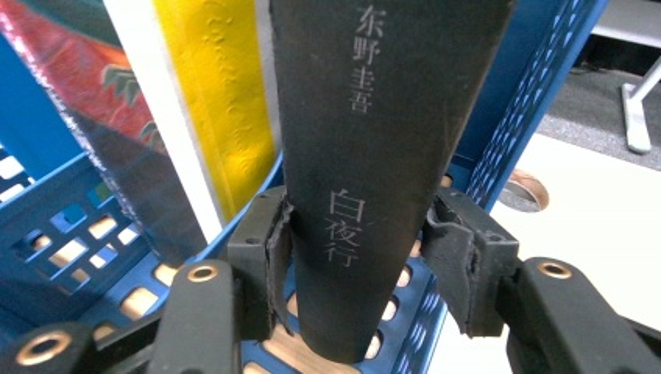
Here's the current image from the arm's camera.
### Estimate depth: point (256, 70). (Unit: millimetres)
127 millimetres.

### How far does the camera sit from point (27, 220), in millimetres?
142 millimetres.

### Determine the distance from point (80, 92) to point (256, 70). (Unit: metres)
0.065 metres.

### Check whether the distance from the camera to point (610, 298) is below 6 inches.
No.

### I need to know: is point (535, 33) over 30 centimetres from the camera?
No.

